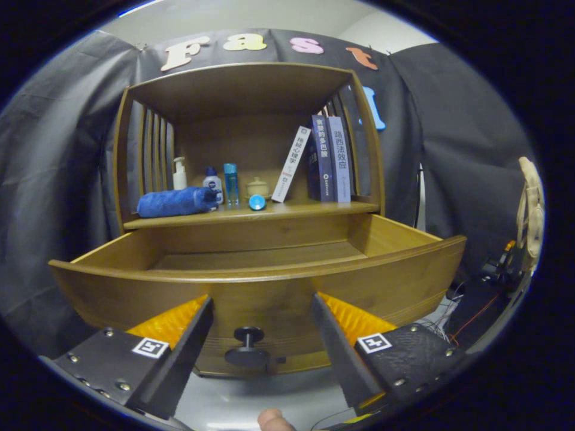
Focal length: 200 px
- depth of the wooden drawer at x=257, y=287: 128 millimeters
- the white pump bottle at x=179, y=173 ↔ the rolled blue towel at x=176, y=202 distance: 228 millimeters
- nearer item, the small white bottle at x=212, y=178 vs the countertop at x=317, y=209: the countertop
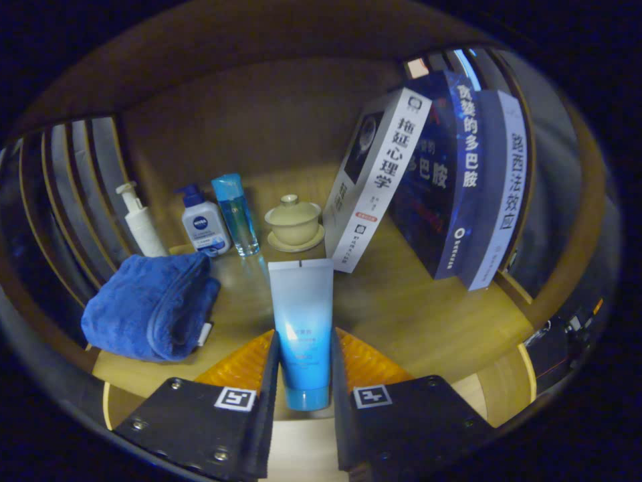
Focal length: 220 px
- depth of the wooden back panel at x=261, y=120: 287 millimeters
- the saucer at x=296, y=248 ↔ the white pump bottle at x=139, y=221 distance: 247 millimeters
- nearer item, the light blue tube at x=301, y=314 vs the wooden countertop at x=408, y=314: the light blue tube
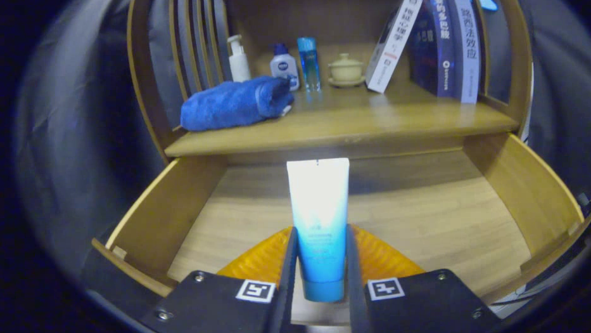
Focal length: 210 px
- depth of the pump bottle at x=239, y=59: 391 millimeters
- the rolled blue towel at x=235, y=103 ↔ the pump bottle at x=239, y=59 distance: 220 millimeters
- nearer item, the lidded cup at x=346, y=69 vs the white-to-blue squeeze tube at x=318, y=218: the white-to-blue squeeze tube
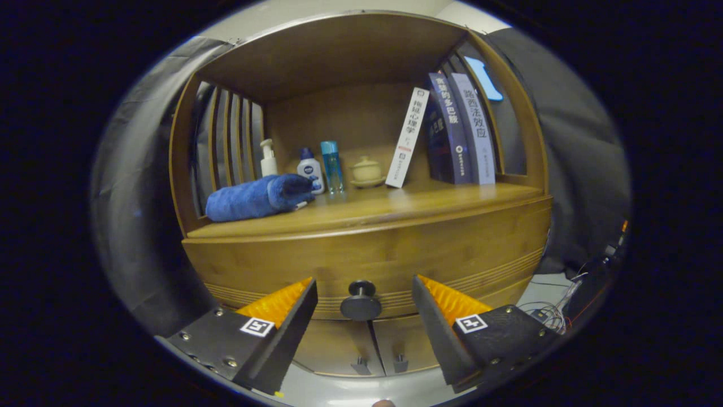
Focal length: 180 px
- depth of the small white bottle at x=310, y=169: 430 millimeters
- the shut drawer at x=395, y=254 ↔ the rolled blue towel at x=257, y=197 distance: 195 millimeters
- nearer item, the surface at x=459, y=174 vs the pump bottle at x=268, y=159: the surface at x=459, y=174
